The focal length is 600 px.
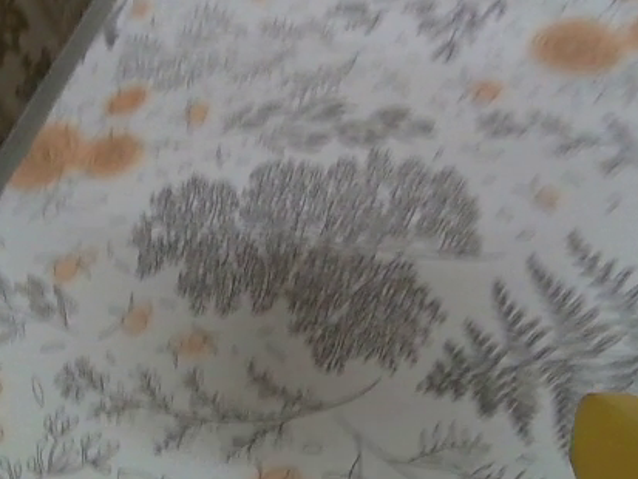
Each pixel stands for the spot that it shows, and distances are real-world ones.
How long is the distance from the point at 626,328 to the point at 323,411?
4.51 inches

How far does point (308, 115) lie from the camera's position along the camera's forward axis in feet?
1.001

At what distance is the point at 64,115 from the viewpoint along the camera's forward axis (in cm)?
32.7

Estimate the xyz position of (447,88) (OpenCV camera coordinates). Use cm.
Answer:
(6.3, -7.5, 30.3)

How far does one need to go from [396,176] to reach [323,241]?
0.152 ft

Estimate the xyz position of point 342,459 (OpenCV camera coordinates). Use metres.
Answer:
(0.008, 0.077, 0.218)

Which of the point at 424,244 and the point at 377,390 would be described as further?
the point at 424,244

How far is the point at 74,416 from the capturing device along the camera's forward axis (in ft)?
0.776

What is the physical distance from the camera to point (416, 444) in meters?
0.219

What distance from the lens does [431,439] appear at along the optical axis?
21.9 cm

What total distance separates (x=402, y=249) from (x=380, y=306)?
2.8cm

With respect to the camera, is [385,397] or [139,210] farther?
[139,210]

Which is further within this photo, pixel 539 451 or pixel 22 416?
pixel 22 416

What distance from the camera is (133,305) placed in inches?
10.22

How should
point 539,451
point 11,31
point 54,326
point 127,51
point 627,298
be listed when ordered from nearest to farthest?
point 539,451
point 627,298
point 54,326
point 127,51
point 11,31

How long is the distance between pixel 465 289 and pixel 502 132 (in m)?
0.084

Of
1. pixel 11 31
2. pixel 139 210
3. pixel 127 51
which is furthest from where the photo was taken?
pixel 11 31

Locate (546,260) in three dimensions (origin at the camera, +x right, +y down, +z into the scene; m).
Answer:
(0.090, 0.008, 0.249)

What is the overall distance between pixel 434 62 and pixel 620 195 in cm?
11.1

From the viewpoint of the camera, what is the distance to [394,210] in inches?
10.60

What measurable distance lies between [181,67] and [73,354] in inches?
6.84

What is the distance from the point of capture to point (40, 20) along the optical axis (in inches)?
16.26

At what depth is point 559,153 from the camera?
27.5 cm
